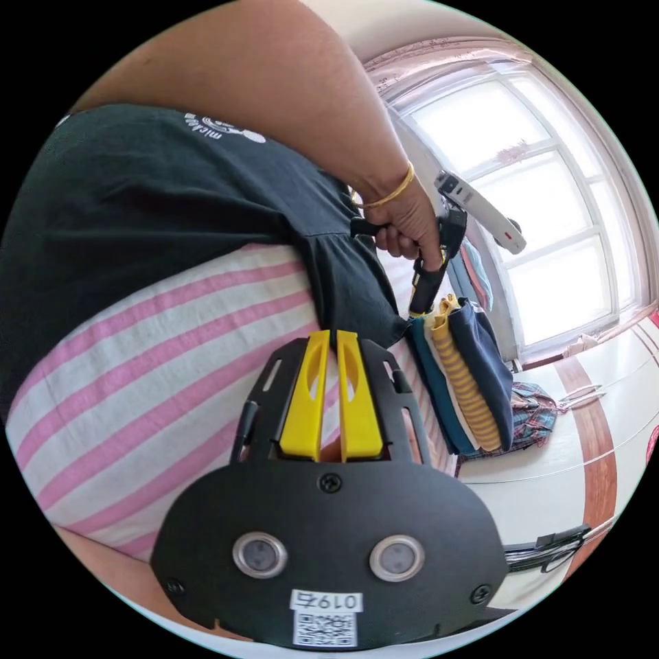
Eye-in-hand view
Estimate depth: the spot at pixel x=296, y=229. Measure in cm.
18.6 cm, roughly.
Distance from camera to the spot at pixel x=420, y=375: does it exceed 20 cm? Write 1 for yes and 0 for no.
1
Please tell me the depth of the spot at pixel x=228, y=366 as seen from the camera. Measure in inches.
It's about 4.8 in away.
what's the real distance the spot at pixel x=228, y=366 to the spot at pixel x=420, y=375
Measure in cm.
I get 32.8 cm.
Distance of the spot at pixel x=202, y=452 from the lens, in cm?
The camera is 9.1 cm from the spot at pixel x=202, y=452.
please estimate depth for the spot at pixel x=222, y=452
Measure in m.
Maybe 0.099 m.
